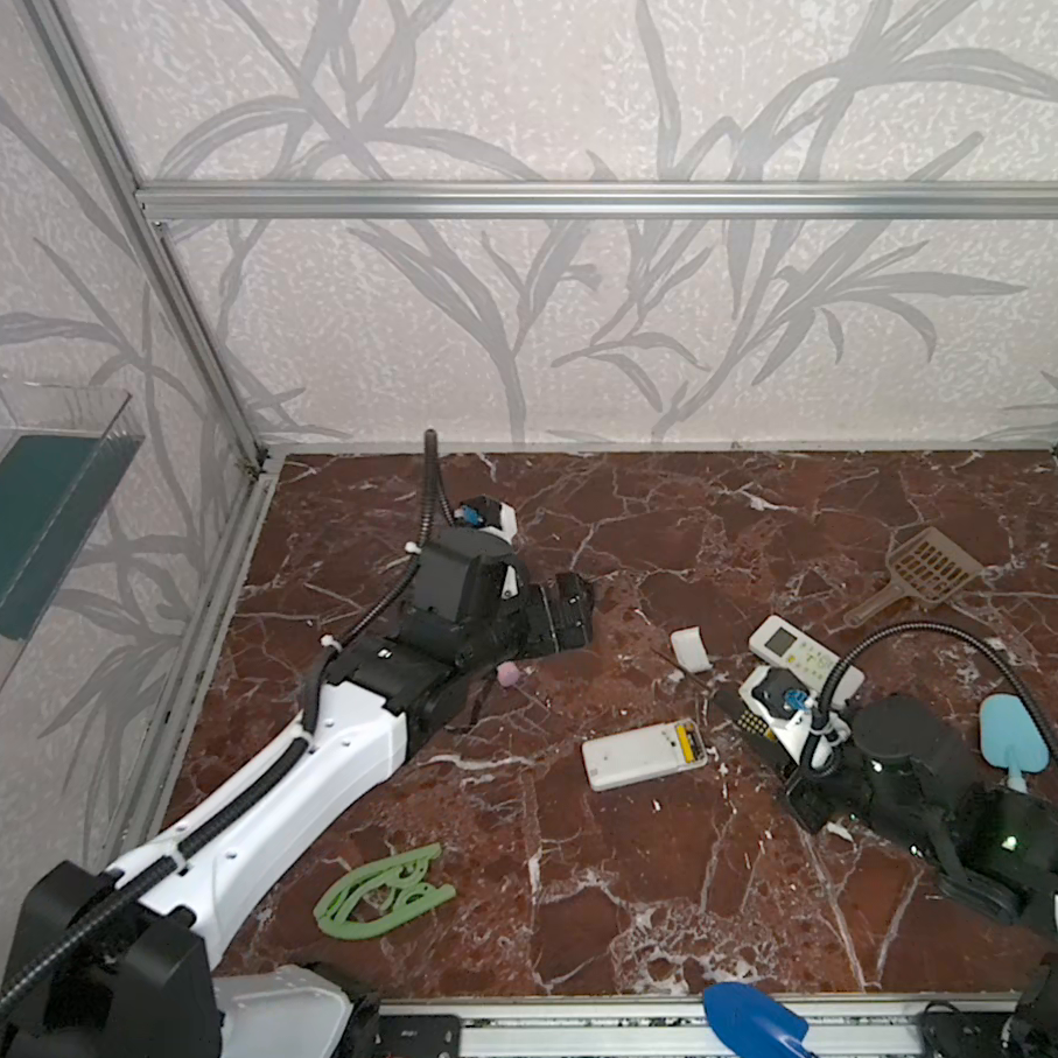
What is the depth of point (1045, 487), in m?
1.224
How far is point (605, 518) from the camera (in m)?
1.171
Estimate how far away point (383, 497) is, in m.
1.202
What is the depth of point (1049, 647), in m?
1.043
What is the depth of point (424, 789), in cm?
92.8
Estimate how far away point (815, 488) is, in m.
1.213
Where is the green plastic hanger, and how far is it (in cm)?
(383, 895), 85.3 cm
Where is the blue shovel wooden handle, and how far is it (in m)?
(763, 1034), 0.768 m
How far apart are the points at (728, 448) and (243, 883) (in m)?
0.947
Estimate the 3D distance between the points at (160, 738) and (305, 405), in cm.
48.6
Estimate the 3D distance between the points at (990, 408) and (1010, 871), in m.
0.842
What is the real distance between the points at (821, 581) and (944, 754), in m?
0.542
